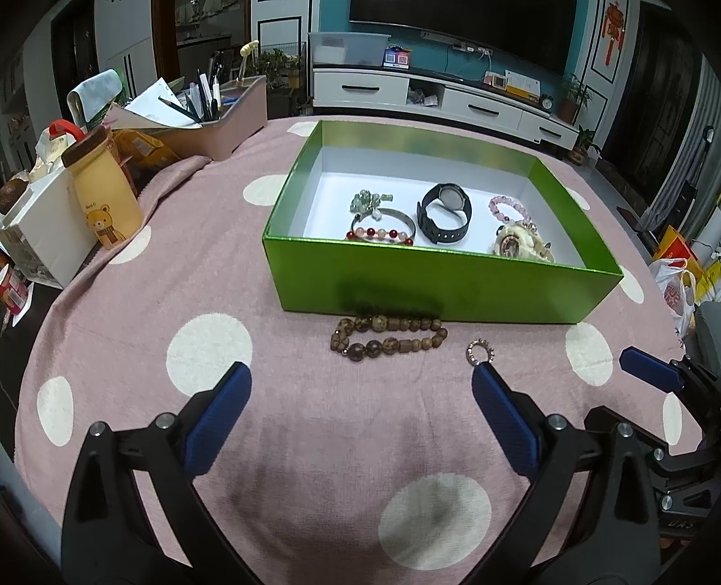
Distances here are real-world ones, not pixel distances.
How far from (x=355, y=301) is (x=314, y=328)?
3.7cm

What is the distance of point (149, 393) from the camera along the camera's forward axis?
0.484 ft

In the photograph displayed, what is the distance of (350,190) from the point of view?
0.994 feet

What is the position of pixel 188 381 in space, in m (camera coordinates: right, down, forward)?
(-0.121, 0.068, 0.159)

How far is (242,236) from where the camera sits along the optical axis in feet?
0.822

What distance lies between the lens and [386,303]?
188 millimetres

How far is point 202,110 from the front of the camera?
12.47 inches

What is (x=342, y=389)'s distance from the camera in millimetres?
170

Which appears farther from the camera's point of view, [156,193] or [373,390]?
[156,193]

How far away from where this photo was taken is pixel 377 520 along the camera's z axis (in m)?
0.117

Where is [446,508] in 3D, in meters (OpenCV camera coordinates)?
(0.052, 0.136, 0.121)

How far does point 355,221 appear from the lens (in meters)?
0.266

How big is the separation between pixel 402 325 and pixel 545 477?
154 millimetres

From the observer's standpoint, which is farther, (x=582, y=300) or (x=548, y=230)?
(x=548, y=230)

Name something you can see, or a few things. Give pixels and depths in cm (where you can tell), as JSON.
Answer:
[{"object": "plastic bag", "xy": [676, 288]}, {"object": "silver bangle", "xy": [383, 227]}, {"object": "small beaded ring", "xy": [480, 351]}, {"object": "yellow bear bottle", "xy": [105, 198]}, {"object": "black watch", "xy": [444, 213], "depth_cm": 28.8}, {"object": "pink bead bracelet", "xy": [509, 207]}]

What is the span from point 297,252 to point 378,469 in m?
0.137

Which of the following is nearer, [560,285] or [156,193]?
[560,285]

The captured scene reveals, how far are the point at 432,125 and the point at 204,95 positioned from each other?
0.413 meters
